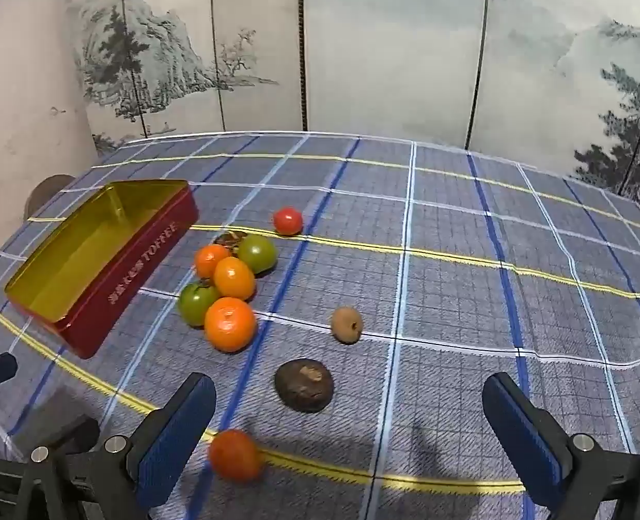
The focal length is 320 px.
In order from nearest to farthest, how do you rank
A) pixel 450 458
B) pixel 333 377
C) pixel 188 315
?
pixel 450 458, pixel 333 377, pixel 188 315

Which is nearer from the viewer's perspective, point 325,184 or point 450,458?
point 450,458

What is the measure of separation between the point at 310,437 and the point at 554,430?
0.157 m

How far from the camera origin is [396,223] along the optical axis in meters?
0.354

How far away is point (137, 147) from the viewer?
0.676 meters

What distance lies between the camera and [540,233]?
1.103 feet

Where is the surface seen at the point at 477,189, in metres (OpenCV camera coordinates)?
(0.228, -0.108, 0.420)

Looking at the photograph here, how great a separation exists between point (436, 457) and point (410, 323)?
111mm

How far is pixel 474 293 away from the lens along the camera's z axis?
0.266m

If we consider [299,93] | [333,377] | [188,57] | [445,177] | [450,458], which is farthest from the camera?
[188,57]

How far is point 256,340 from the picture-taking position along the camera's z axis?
241 mm

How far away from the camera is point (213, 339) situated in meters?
0.220

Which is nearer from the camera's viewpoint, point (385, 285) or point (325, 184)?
point (385, 285)

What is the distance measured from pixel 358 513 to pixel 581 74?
974 mm

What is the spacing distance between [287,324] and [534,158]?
85.0 cm

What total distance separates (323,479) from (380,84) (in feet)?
2.978

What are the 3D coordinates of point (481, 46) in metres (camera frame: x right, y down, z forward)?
(0.404, -0.577, 0.619)

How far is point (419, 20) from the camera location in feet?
2.080

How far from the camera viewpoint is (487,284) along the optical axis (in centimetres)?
27.3

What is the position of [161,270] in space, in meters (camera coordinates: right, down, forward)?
(-0.172, 0.009, 0.314)

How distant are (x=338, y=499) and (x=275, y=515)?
0.131 feet

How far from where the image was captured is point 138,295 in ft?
0.940

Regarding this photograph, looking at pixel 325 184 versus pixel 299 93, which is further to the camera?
pixel 299 93
